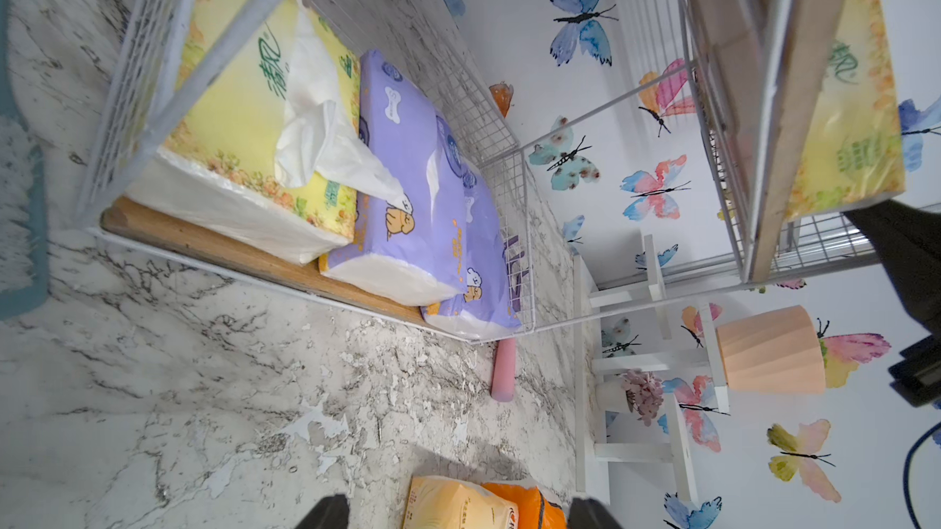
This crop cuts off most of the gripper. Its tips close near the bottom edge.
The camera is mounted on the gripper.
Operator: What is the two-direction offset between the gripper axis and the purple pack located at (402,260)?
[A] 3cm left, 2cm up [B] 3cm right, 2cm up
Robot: A
